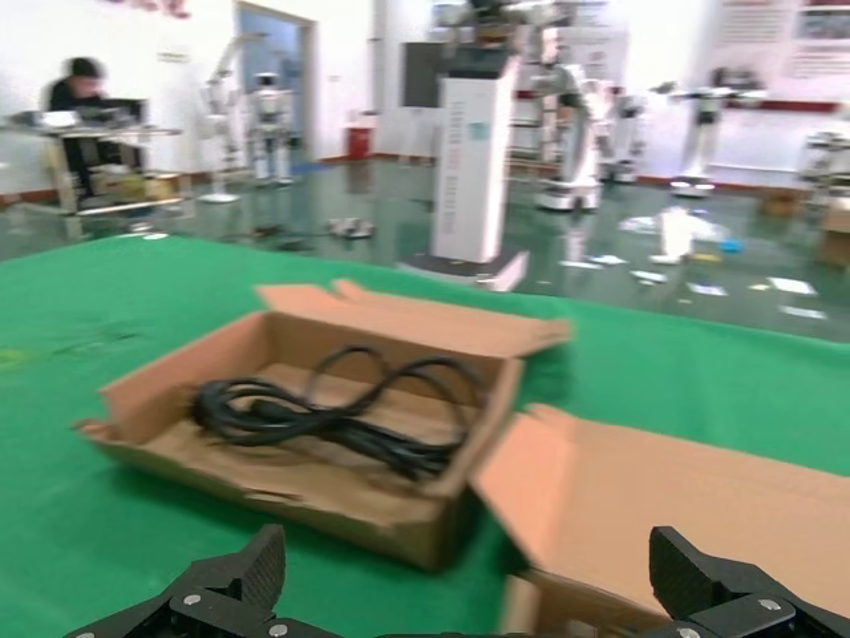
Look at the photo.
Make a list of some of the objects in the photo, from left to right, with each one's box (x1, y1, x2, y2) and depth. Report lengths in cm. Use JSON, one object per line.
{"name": "white desk", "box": [0, 125, 195, 239], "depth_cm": 389.7}
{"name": "open cardboard box", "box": [78, 282, 568, 569], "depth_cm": 35.1}
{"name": "black cable", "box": [191, 346, 486, 480], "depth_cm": 39.9}
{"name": "white robot base", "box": [198, 193, 239, 205], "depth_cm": 515.7}
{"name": "red bin", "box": [347, 128, 373, 160], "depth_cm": 689.6}
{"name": "white robot base", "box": [398, 247, 529, 292], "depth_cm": 259.6}
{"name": "open cardboard box", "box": [473, 405, 850, 635], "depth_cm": 30.4}
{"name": "white robot base", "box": [535, 182, 600, 213], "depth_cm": 516.6}
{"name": "white robot base", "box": [603, 161, 638, 183], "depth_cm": 639.3}
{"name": "white robot base", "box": [669, 175, 715, 199], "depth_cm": 612.5}
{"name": "white paper sheet", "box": [688, 283, 728, 296], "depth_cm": 320.4}
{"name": "white paper sheet", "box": [769, 278, 817, 295], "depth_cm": 331.9}

